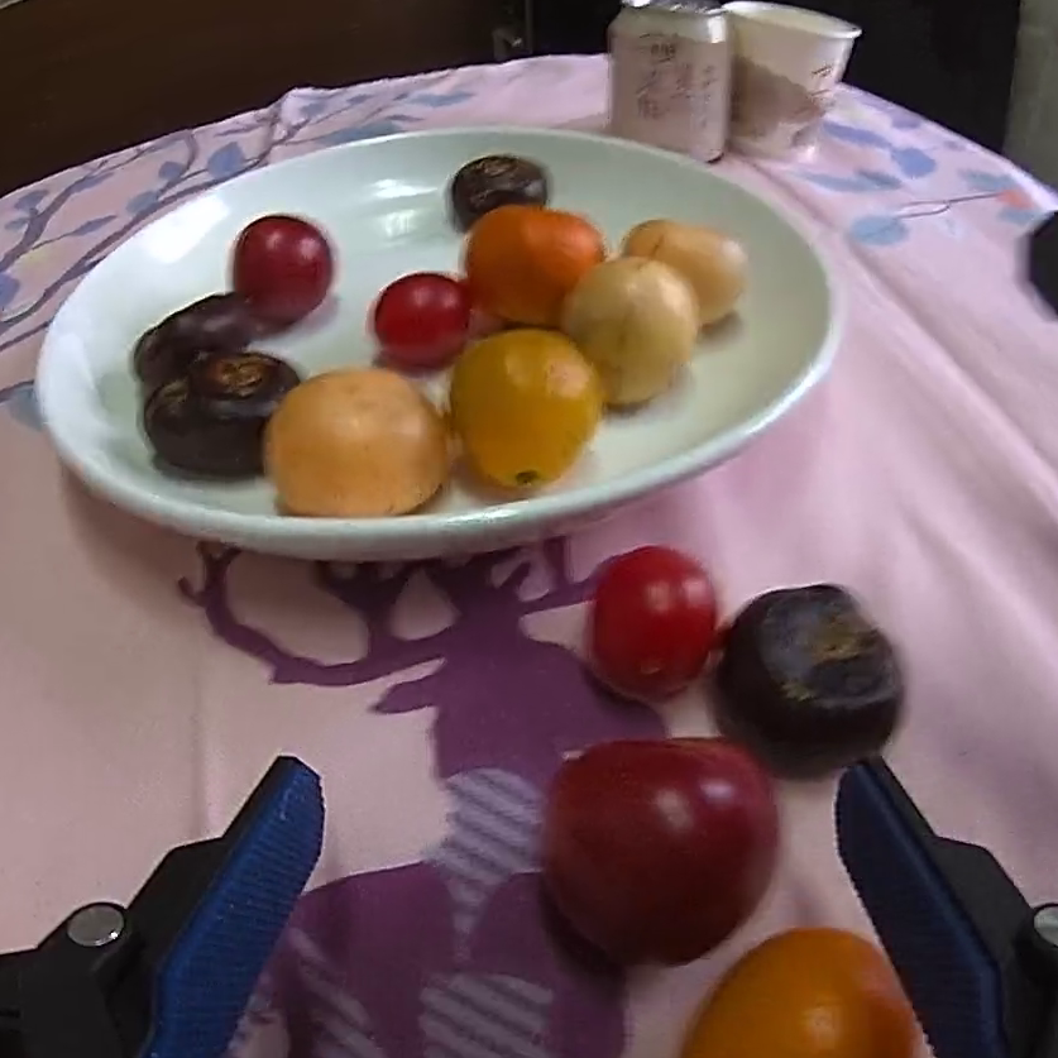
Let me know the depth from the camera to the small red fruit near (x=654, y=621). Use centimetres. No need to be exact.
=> Roughly 15 centimetres
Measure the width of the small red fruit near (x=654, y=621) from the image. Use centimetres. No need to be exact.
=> Roughly 3 centimetres
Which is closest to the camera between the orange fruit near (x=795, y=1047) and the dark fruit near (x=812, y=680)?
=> The orange fruit
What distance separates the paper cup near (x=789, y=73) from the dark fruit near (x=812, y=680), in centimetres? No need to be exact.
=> Roughly 35 centimetres
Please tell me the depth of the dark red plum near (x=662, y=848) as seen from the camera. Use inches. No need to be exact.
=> Roughly 4 inches
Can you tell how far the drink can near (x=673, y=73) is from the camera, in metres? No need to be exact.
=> Roughly 0.33 metres
